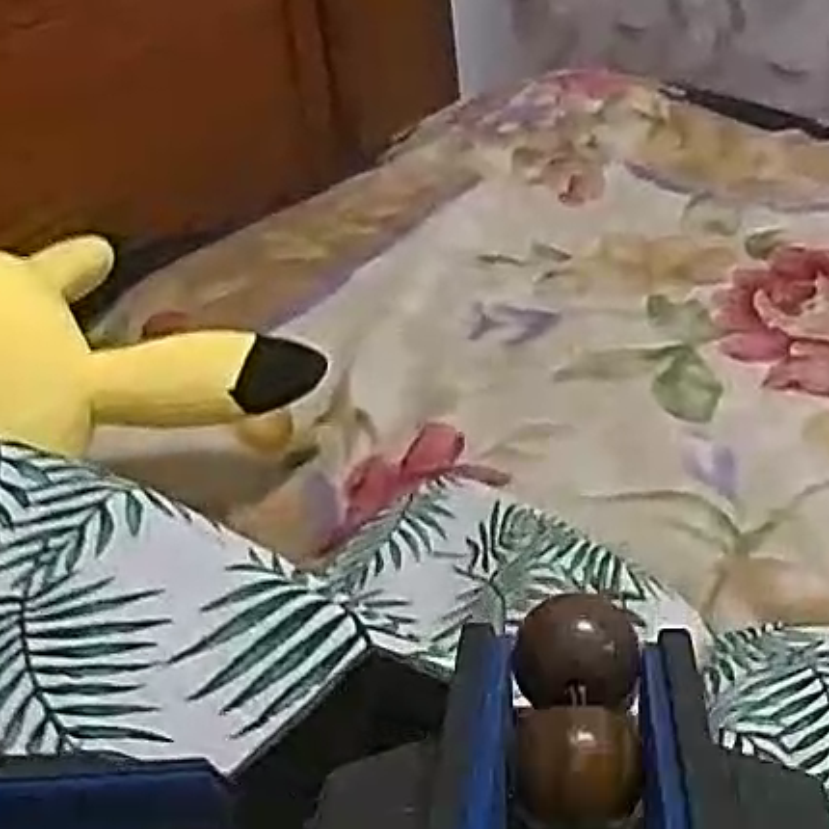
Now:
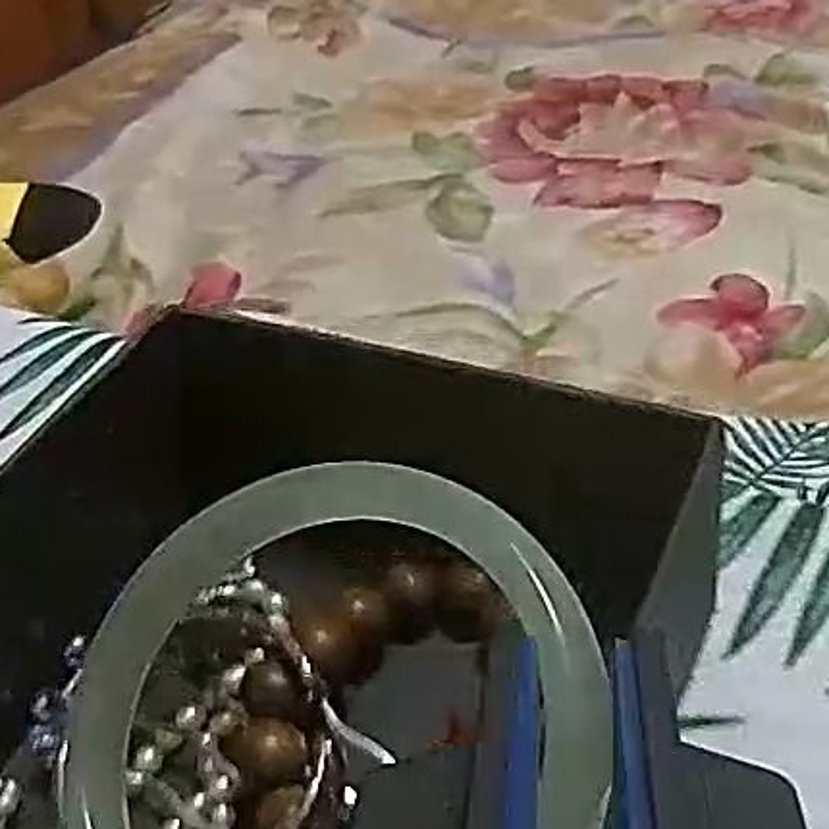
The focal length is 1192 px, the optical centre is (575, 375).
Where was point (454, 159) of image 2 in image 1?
[687, 329]
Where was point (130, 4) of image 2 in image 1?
[376, 125]
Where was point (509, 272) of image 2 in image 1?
[733, 461]
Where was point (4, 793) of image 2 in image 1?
out of view
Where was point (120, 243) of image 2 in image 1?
[345, 394]
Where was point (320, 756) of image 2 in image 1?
out of view
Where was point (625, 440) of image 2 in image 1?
out of view
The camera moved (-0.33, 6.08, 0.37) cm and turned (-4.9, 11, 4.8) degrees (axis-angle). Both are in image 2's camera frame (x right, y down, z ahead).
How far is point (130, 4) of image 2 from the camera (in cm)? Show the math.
Same point in image 1: (376, 125)
Lens distortion: too large to triangulate
Estimated depth ≈ 136.6 cm
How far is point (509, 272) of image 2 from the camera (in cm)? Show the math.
Same point in image 1: (733, 461)
Lens distortion: small
Corrected for the turn = (733, 461) rotated by (4.9, -11, -4.8) degrees = (505, 355)
Disparity in y = 355 − 272 = 83 px
Pixels from centre = 355 − 375 = -20 px
Depth = (focal length × move down − pixels from centre × move ahead) / disparity = (1192 × 6.08 − (-20) × 0.37) / 83 = (7247.36 − (-7.4)) / 83 = 7254.76 / 83 = 87.4 cm
